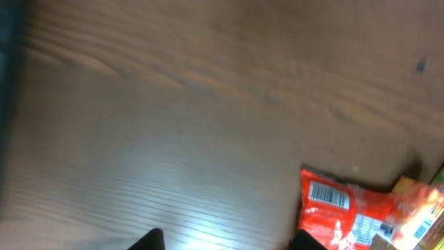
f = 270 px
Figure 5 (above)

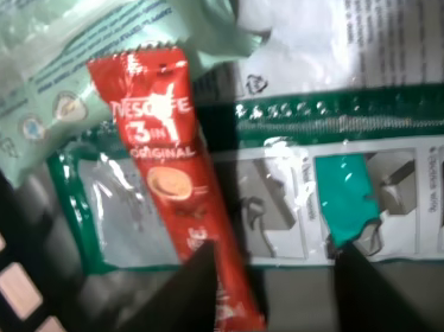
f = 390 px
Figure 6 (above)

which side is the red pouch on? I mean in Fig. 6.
Left.
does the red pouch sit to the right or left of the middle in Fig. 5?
Right.
